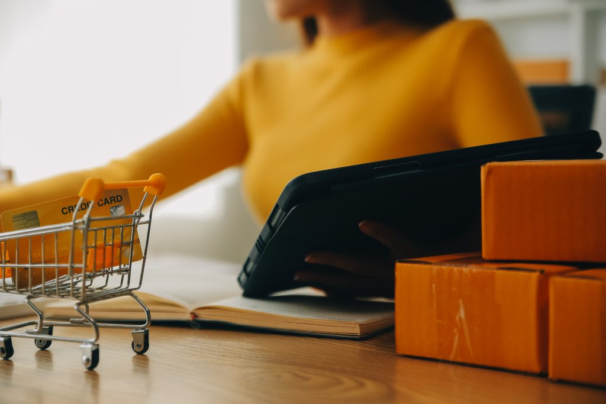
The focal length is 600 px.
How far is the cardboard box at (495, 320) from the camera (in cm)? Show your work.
Endpoints: (395, 301), (548, 319)
Real size ≈ 12.1 cm
Size in the image = √((548 − 395)² + (319 − 301)²) = 154 px
Distance from the camera = focal length × real size / size in the image = 600 × 12.1 / 154 = 47.1 cm
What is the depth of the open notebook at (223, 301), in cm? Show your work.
Endpoints: (94, 304), (393, 326)
Real size ≈ 32.1 cm
Size in the image = √((393 − 94)² + (326 − 304)²) = 300 px
Distance from the camera = focal length × real size / size in the image = 600 × 32.1 / 300 = 64.2 cm
